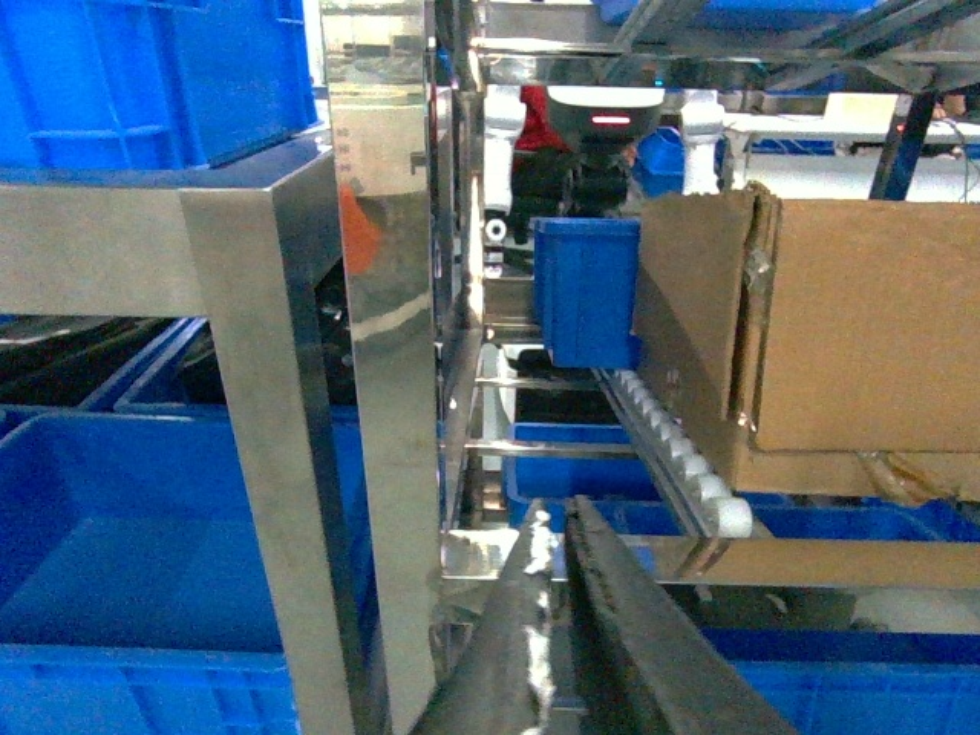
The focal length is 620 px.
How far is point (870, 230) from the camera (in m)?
0.37
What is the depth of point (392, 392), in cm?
30.6
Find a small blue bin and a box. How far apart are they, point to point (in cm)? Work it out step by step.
Small blue bin: at (587, 259), depth ≈ 73.2 cm
Box: at (807, 329), depth ≈ 38.3 cm
Offset in the image plane ≈ 14.3 cm
Depth offset = 73.2 − 38.3 = 34.9 cm
Total distance = √(offset in the image plane² + depth offset²) = √(14.3² + 34.9²) = 37.7 cm
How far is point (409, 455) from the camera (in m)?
0.32
